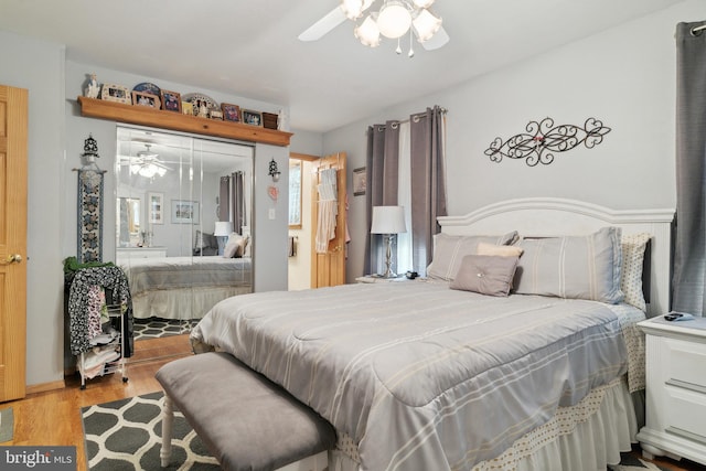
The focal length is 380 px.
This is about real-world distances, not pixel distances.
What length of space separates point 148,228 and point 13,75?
4.62 ft

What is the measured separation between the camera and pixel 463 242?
3043 mm

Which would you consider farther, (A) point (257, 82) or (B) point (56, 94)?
(A) point (257, 82)

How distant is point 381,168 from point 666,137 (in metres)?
2.58

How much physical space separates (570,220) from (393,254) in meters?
1.92

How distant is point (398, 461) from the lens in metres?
1.00

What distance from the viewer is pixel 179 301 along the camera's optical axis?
367 centimetres

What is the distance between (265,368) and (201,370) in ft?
1.03

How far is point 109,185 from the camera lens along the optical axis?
3.24m

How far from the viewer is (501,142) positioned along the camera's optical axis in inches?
128

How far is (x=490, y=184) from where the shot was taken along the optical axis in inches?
132

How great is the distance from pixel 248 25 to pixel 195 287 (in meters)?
2.41

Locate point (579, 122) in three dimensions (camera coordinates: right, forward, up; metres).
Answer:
(1.64, 2.76, 0.81)

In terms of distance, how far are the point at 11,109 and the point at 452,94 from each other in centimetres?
346

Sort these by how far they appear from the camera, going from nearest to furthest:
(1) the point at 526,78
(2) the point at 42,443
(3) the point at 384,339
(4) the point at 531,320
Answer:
(3) the point at 384,339, (4) the point at 531,320, (2) the point at 42,443, (1) the point at 526,78

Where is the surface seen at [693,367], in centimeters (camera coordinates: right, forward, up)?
(158, 177, -62)

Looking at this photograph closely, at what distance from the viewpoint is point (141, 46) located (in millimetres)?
2902

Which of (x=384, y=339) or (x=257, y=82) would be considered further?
(x=257, y=82)

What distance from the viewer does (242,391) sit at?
1.44m

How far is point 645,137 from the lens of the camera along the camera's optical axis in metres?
2.44

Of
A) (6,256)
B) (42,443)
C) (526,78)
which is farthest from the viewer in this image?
(526,78)

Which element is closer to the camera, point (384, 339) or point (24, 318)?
point (384, 339)

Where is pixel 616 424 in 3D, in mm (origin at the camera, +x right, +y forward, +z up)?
(1307, 1895, -937)
